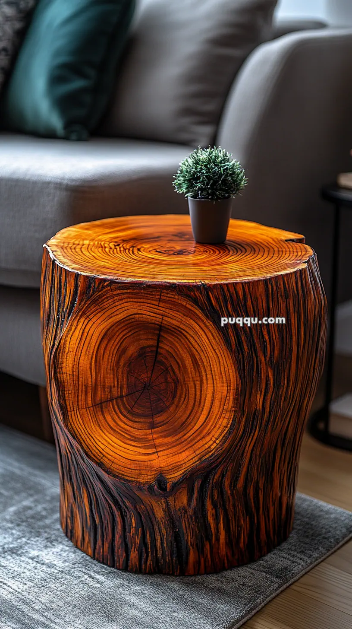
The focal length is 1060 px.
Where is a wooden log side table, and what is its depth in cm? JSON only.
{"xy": [180, 389], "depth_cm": 151.2}
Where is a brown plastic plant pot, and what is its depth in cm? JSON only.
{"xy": [210, 219], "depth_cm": 162.7}
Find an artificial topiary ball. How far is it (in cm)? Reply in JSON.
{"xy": [209, 175], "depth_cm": 160.8}
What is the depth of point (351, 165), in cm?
222.1
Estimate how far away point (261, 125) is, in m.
1.998
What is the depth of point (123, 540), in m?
1.623
